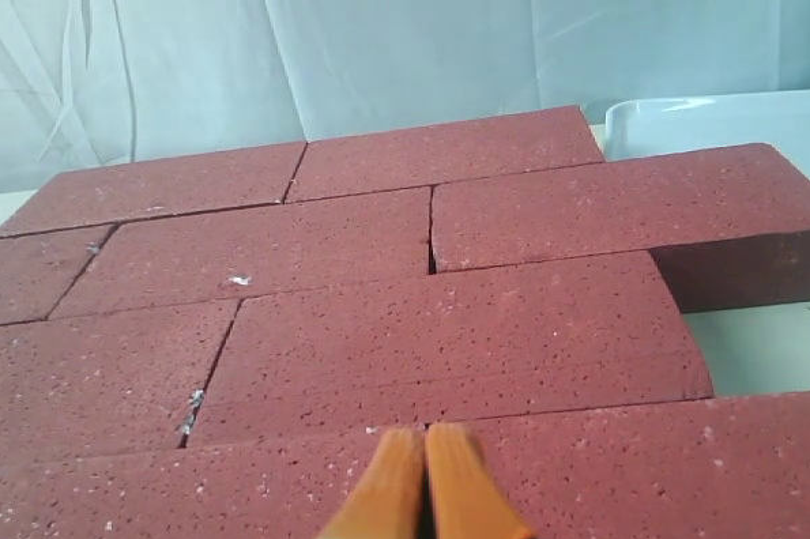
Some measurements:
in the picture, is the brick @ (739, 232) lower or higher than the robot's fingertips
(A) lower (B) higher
B
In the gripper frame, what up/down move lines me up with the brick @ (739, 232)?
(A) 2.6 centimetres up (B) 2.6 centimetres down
B
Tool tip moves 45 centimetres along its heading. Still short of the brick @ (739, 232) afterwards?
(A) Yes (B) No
B
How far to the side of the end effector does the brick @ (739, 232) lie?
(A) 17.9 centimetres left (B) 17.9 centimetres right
B
